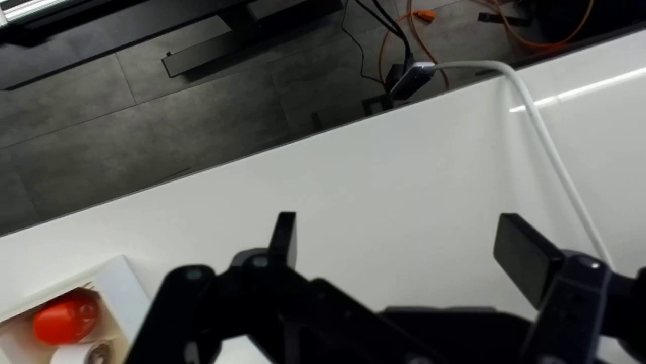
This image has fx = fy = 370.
Seen from the camera, of the point at (x=228, y=183) and the point at (x=206, y=102) the further one is the point at (x=206, y=102).
The distance from the camera to the point at (x=79, y=108) comes out to 128 cm.
A string stretched from the point at (x=17, y=163) to the point at (x=228, y=183) would measure 129 cm.
The point at (x=17, y=163) lies at roughly 130 cm from the camera.
Measured in 3D, the distance from the point at (x=236, y=135) to the point at (x=79, y=108) is 54 cm.
